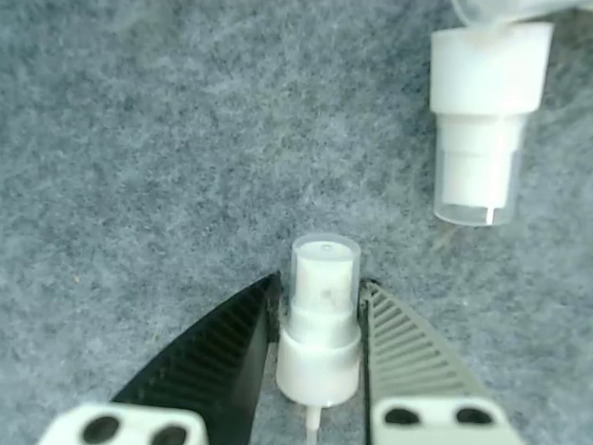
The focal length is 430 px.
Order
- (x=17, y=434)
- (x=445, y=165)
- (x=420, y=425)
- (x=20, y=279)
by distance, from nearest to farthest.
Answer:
(x=420, y=425), (x=445, y=165), (x=20, y=279), (x=17, y=434)

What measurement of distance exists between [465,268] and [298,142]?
0.188ft

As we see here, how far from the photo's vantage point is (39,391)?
0.144 meters

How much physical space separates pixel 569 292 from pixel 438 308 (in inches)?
1.39

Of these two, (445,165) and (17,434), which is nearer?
(445,165)

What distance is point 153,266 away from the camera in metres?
0.126

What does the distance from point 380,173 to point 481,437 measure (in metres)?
0.064

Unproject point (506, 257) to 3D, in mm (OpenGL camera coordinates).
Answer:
(57, -10, -117)

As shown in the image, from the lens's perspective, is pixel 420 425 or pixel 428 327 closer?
pixel 420 425

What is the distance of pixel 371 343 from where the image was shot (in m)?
0.098

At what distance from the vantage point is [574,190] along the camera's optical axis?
0.362 feet

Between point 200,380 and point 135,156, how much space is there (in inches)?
2.44

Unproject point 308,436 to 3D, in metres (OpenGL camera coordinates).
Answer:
(0.004, -0.068, -0.136)

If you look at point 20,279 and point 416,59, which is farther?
point 20,279

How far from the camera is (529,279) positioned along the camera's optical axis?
0.119m

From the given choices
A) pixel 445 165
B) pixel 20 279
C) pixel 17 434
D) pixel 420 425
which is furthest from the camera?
pixel 17 434

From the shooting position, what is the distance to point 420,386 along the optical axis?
3.33 inches

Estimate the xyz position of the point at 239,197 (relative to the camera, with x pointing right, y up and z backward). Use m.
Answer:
(-0.016, 0.007, -0.118)

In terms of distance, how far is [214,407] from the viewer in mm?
82

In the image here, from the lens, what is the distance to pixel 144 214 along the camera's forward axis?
0.121 meters

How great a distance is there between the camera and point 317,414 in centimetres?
12.8

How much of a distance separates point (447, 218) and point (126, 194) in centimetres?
8.6

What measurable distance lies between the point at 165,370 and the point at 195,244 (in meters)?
0.041
